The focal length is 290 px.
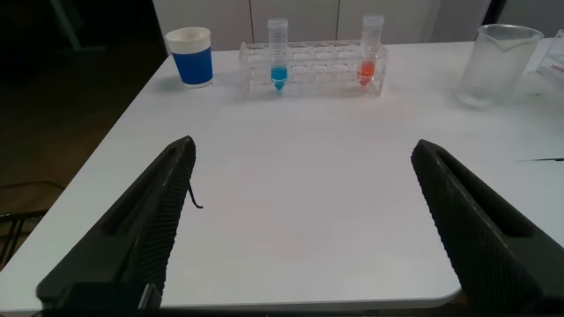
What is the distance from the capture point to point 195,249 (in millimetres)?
277

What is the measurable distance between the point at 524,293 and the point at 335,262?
21.0 cm

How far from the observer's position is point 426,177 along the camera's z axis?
0.107 meters

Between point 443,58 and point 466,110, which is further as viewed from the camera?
point 443,58

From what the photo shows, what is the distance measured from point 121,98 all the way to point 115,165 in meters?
1.980

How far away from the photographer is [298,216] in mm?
303

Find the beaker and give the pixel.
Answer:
(498,62)

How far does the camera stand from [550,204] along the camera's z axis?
0.990 feet

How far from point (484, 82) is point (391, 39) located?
0.856 meters

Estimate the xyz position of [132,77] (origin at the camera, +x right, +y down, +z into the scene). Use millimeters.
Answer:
(-1174, -648, 2307)

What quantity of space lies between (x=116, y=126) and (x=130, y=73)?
7.369ft

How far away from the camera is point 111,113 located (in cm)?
192.6

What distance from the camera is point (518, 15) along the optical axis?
4.705 feet

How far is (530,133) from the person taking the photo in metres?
0.395

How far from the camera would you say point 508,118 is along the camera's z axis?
1.394 feet

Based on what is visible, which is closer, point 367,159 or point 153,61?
point 367,159

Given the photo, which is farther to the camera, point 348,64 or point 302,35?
point 302,35

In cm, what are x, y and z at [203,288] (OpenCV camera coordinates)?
(-6.4, 11.5, 24.8)
